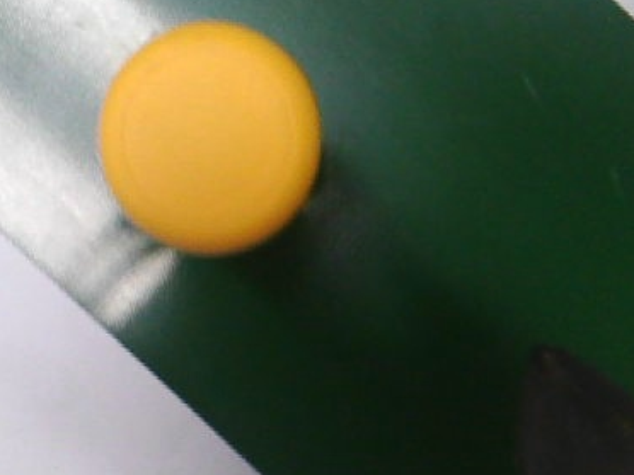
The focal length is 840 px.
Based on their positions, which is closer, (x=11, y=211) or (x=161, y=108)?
(x=161, y=108)

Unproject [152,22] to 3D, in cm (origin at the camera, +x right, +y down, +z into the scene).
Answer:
(-4.2, -5.5, 20.9)

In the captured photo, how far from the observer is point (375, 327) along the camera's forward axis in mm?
217

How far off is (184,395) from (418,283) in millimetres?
66

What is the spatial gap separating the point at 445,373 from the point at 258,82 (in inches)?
4.99

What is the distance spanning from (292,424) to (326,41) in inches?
3.86

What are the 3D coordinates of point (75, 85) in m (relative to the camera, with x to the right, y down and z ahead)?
(-0.062, -0.039, 0.209)

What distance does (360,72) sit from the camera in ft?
0.70

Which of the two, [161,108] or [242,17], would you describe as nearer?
[161,108]

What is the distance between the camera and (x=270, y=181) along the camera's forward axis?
0.11 metres

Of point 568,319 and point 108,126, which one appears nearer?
point 108,126

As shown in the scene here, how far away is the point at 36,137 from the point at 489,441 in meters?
0.14

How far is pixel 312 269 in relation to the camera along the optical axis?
0.22 metres

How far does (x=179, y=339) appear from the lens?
0.21m

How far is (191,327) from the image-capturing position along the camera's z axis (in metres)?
0.21

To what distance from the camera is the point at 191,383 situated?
8.50 inches

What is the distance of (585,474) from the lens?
10.4 centimetres

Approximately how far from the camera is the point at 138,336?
0.21 m

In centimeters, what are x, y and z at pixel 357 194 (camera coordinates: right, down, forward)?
(1.0, -1.1, 21.6)

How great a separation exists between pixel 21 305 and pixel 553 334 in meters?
0.17
